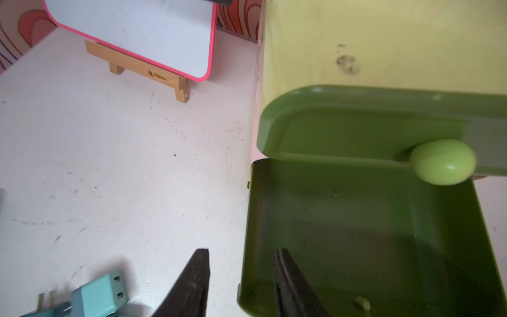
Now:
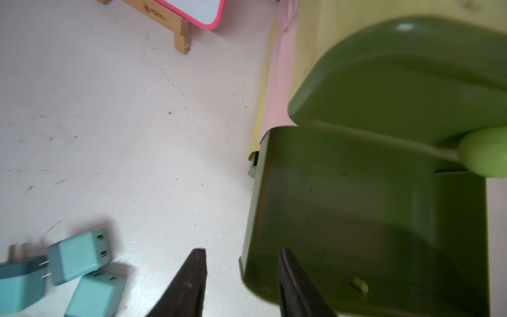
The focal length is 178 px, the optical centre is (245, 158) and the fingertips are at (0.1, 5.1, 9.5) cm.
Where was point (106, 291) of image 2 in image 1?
out of view
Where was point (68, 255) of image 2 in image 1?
[88, 299]
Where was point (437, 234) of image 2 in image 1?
[441, 240]
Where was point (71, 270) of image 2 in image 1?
[91, 313]
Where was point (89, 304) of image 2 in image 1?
out of view
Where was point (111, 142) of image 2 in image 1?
[125, 188]
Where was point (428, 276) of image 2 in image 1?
[440, 289]
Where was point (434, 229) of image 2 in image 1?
[437, 236]
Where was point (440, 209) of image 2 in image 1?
[437, 215]
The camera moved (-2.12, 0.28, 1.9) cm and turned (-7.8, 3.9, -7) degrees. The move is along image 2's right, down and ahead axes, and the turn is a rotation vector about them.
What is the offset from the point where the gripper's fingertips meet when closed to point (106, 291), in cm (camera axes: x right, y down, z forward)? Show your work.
Same point in image 1: out of view, so can't triangulate
Depth ≈ 18.9 cm
Right of the camera ≈ -14.9 cm
Down from the camera ≈ 13.2 cm
Offset = (right, down, depth) - fingertips = (-14.9, 13.2, 18.9) - (0.1, 5.1, 9.5) = (-15.0, 8.1, 9.4) cm
Between the fingers? no
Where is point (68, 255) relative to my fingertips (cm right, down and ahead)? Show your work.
Same point in image 1: (88, 299)
Lens distortion: small
With the camera's turn undone = (88, 299) rotated by (7.8, -3.9, 7) degrees = (66, 251)
Shift in y = 251 - 255 = -4 px, too small to triangulate
Depth ≈ 19.0 cm
Right of the camera ≈ -19.0 cm
Down from the camera ≈ 9.8 cm
Offset = (right, down, depth) - fingertips = (-19.0, 9.8, 19.0) - (0.1, 5.1, 9.5) = (-19.1, 4.7, 9.5) cm
Between the fingers? no
